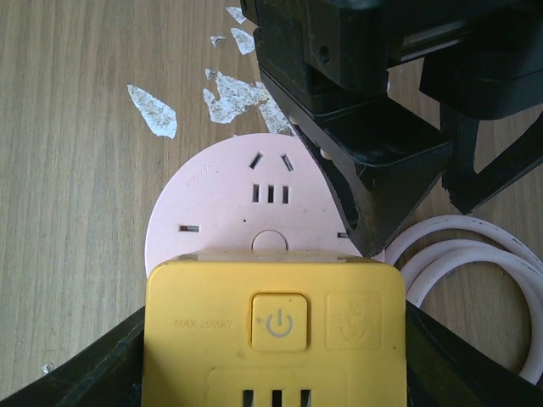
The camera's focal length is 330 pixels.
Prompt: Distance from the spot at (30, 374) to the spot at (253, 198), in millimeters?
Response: 132 millimeters

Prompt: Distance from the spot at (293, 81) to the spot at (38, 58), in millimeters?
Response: 165 millimeters

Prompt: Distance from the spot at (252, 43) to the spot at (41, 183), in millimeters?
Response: 132 millimeters

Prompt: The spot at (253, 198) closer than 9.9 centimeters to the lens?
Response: No

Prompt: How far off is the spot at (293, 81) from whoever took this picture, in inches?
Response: 3.3 inches

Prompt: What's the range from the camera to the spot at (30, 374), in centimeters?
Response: 15.2 centimeters

